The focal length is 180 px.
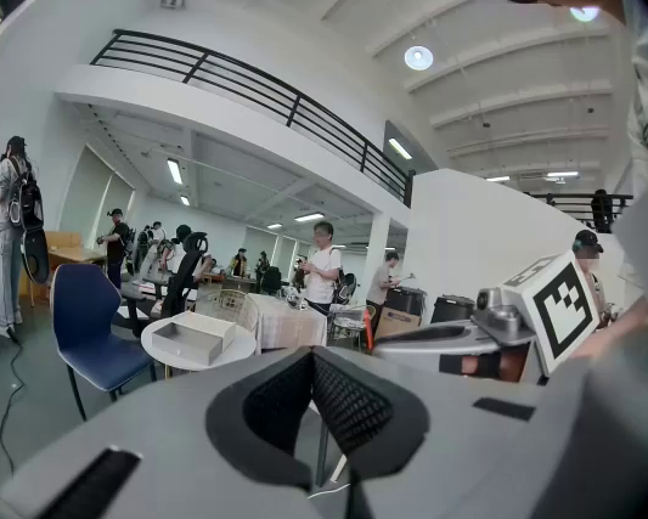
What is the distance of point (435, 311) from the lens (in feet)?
8.128

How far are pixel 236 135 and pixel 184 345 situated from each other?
2204mm

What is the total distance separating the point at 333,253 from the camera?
1876 millimetres

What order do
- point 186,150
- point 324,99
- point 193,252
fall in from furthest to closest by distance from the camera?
point 324,99 > point 186,150 > point 193,252

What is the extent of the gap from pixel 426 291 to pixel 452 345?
3.758 m

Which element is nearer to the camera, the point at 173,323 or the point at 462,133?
the point at 173,323

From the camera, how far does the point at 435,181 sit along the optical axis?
12.016 feet

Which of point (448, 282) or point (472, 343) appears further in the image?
point (448, 282)

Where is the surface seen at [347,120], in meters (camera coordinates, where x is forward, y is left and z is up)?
(2.964, -0.465, 2.603)

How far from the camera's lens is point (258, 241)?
18.910 feet

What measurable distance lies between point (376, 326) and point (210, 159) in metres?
4.200

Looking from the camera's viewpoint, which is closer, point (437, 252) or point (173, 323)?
point (173, 323)

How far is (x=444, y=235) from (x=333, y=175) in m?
2.513

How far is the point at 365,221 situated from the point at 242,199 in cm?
338.9

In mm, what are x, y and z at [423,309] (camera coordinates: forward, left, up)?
(3037, -1791, -889)

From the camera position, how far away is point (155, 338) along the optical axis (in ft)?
1.525

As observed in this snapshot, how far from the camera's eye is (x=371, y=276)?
324.2 cm

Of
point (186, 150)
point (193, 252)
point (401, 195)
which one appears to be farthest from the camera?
point (401, 195)

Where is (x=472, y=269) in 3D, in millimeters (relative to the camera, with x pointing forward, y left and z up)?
(2896, -2729, -178)

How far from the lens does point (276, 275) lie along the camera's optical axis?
18.787ft

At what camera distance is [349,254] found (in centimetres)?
643.2

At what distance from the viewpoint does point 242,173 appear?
10.556 feet

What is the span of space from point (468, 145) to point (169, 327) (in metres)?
7.649
